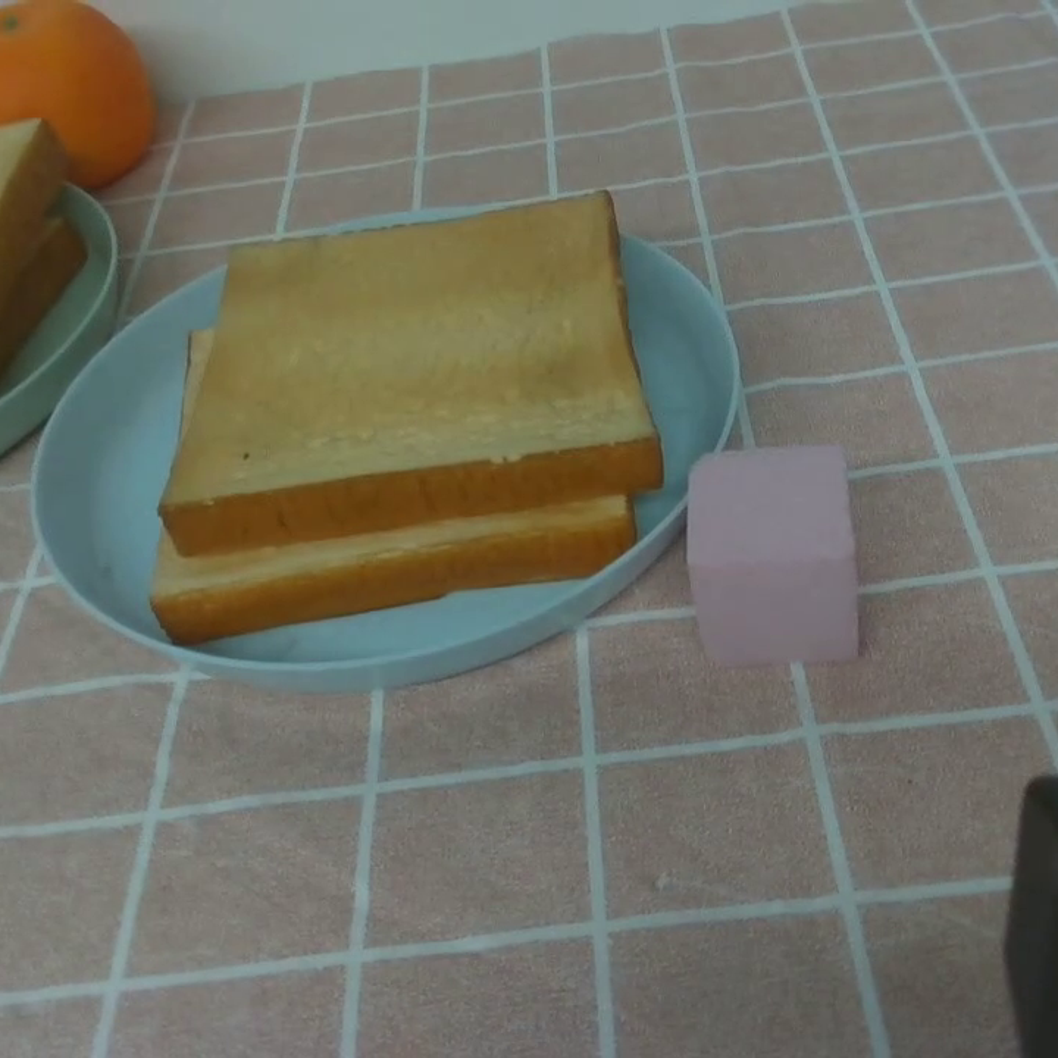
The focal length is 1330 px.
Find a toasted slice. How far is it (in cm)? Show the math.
Pixel: (418, 398)
Edge pixels: (192, 406), (630, 341)
Apparent size = √((630 − 192)² + (406 − 341)²) = 443 px
Physical size ≈ 12.4 cm
Distance from the camera = focal length × physical size ÷ apparent size = 1330 × 12.4 ÷ 443 = 37.2 cm
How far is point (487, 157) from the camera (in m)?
0.54
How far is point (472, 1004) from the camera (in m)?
0.29
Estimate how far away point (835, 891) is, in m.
0.29
